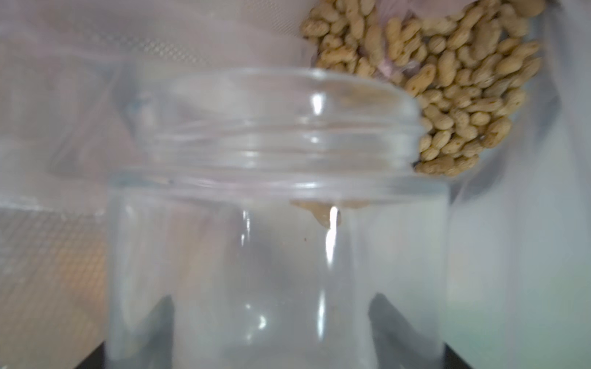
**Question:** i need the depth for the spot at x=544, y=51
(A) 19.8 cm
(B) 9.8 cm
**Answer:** (A) 19.8 cm

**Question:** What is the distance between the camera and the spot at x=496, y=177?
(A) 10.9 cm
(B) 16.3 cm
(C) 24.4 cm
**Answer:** (C) 24.4 cm

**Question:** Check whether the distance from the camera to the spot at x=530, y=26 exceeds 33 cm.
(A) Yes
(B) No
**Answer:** (B) No

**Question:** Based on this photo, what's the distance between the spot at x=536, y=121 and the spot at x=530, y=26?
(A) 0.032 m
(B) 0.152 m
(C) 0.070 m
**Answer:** (C) 0.070 m

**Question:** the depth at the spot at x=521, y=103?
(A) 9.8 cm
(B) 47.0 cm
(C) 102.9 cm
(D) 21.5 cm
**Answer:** (D) 21.5 cm

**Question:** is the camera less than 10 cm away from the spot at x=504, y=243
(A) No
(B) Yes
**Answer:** (A) No

